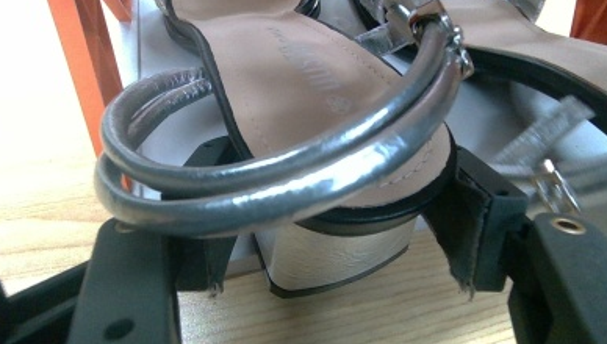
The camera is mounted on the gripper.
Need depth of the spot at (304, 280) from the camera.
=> Close to 94 mm.
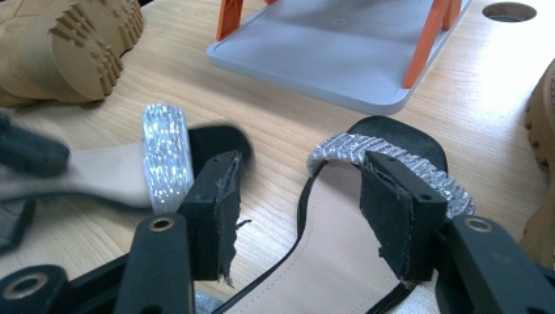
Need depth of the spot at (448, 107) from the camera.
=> Close to 238 mm.
